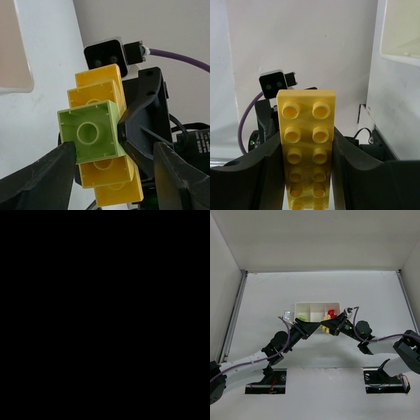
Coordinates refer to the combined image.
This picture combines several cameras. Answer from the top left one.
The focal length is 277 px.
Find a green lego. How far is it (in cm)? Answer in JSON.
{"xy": [89, 131], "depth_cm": 16.5}
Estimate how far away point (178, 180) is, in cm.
9.1
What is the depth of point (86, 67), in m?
0.738
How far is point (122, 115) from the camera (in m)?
0.181
